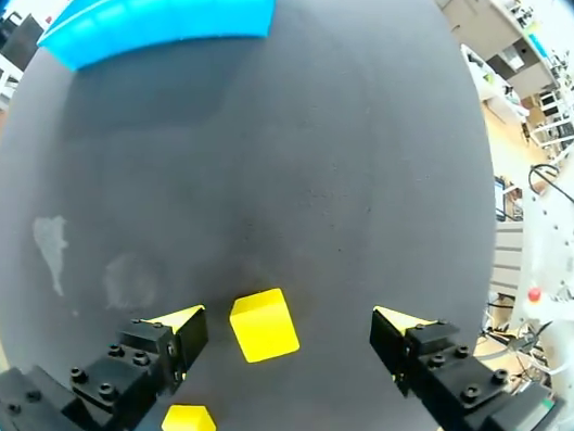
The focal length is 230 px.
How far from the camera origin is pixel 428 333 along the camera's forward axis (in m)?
0.063

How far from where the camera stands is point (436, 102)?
6.51 inches

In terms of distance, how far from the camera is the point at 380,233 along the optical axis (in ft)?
0.483

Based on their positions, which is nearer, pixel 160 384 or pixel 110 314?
pixel 160 384

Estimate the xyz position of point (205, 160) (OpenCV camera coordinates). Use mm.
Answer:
(-52, -36, 137)

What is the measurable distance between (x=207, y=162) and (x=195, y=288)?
8.0cm

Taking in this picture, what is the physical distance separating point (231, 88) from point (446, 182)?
7.32 inches

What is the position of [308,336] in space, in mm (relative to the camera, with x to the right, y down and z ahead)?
(14, 80, 136)

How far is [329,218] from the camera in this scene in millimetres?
144

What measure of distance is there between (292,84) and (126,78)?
14.3 cm

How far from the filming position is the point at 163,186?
13.2 centimetres

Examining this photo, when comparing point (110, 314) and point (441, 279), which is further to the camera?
point (441, 279)

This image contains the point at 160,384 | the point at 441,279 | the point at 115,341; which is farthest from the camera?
the point at 441,279

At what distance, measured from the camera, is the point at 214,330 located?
0.129 m

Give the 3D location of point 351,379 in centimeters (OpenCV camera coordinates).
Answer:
(4.9, 12.5, 13.7)

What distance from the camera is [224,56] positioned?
5.67 inches

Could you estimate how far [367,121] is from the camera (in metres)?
0.153

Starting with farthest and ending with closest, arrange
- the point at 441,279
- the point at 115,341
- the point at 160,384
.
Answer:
the point at 441,279, the point at 115,341, the point at 160,384

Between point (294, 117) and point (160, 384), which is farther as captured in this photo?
point (294, 117)

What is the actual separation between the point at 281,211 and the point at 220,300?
0.068 metres

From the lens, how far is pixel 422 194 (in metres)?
0.154

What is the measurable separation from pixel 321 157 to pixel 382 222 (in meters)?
0.060
